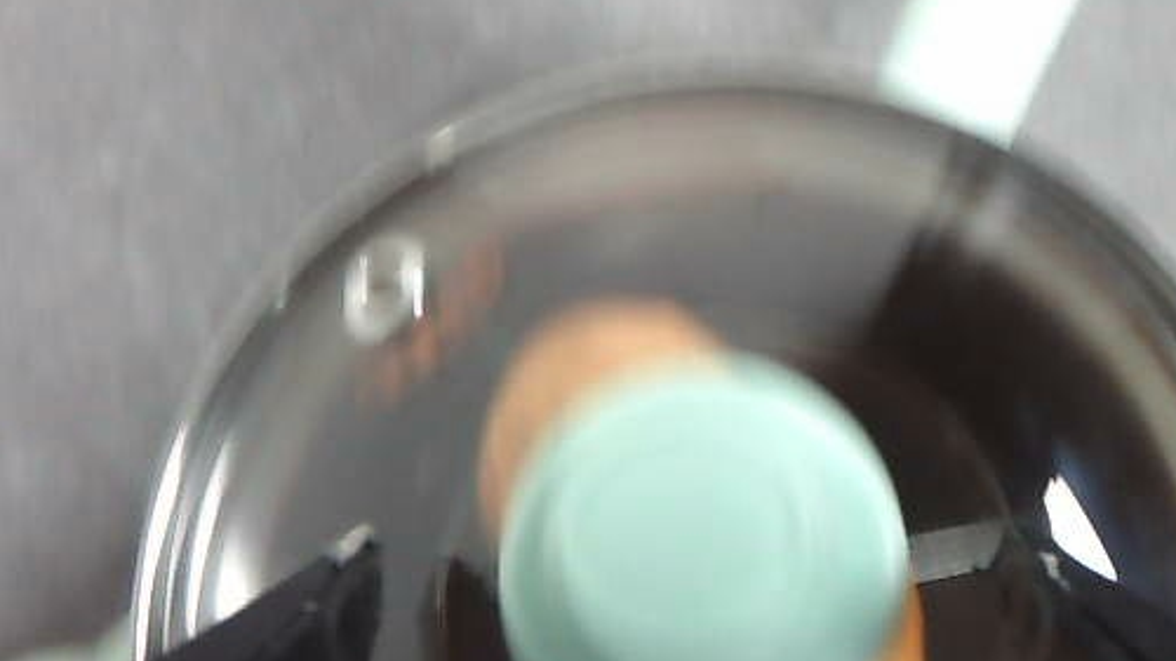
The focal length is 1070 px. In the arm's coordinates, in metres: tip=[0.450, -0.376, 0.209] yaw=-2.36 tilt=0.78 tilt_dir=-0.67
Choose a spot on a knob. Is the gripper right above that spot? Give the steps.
Knob: at (704, 558)
Going straight down, the gripper lands at: (701, 566)
Gap right in the picture ≈ 0.001 m
Gap up in the picture ≈ -0.001 m
Picture right, in the arm's axes = (cos(yaw), sin(yaw)) = (cos(-2.36), sin(-2.36)) = (-0.710, -0.704)
Picture up, in the arm's axes = (-sin(yaw), cos(yaw)) = (0.704, -0.710)
Move = gap right * picture right + gap up * picture up = 0.001 * (-0.710, -0.704) + (-0.001) * (0.704, -0.710) = (-0.001, 0.000) m
Target = tip + move = (0.450, -0.376) + (-0.001, 0.000) = (0.449, -0.376) m
Distance to move = sqrt((-0.001)^2 + 0.000^2) = 0.001 m
Lined up (within 0.02 m)? 0.001 < 0.02, so yes
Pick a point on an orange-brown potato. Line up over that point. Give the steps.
Orange-brown potato: at (593, 361)
Going straight down, the gripper lands at: (701, 566)
Gap right in the picture ≈ -0.021 m
Gap up in the picture ≈ 0.039 m
Picture right, in the arm's axes = (cos(yaw), sin(yaw)) = (cos(-2.36), sin(-2.36)) = (-0.710, -0.704)
Picture up, in the arm's axes = (-sin(yaw), cos(yaw)) = (0.704, -0.710)
Move = gap right * picture right + gap up * picture up = -0.021 * (-0.710, -0.704) + 0.039 * (0.704, -0.710) = (0.042, -0.013) m
Target = tip + move = (0.450, -0.376) + (0.042, -0.013) = (0.492, -0.389) m
Distance to move = sqrt(0.042^2 + (-0.013)^2) = 0.044 m
Lined up already (within 0.02 m)? 0.044 >= 0.02, so no
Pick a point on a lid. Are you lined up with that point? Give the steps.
Lid: at (697, 217)
Going straight down, the gripper lands at: (701, 566)
Gap right in the picture ≈ -0.004 m
Gap up in the picture ≈ 0.064 m
Picture right, in the arm's axes = (cos(yaw), sin(yaw)) = (cos(-2.36), sin(-2.36)) = (-0.710, -0.704)
Picture up, in the arm's axes = (-sin(yaw), cos(yaw)) = (0.704, -0.710)
Move = gap right * picture right + gap up * picture up = -0.004 * (-0.710, -0.704) + 0.064 * (0.704, -0.710) = (0.048, -0.043) m
Target = tip + move = (0.450, -0.376) + (0.048, -0.043) = (0.498, -0.419) m
Distance to move = sqrt(0.048^2 + (-0.043)^2) = 0.064 m
Lined up (within 0.02 m)? 0.064 >= 0.02, so no
